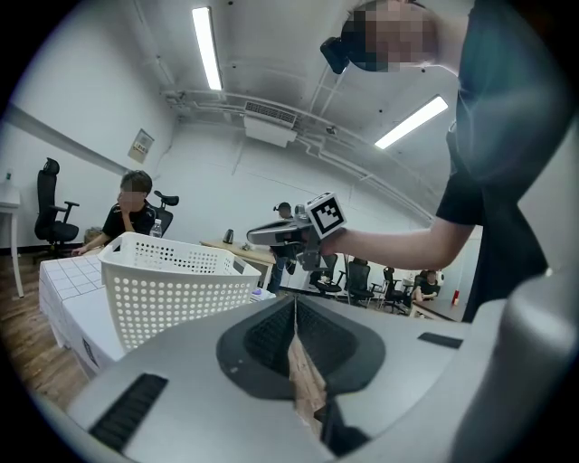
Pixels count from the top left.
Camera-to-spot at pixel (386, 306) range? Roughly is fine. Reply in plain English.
Estimated at 2.7 meters.
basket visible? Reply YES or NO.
YES
